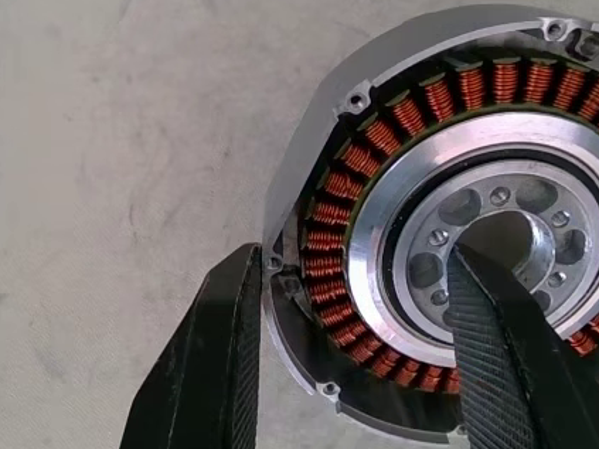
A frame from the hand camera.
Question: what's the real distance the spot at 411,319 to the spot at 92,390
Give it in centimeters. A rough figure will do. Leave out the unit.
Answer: 11

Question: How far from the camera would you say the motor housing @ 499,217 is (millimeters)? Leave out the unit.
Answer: 105

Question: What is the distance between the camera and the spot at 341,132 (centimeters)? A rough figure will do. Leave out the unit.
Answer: 10

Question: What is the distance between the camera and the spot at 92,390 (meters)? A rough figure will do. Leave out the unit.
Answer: 0.17

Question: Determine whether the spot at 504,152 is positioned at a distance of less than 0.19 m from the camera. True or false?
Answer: true

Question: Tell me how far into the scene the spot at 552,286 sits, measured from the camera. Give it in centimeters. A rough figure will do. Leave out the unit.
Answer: 11

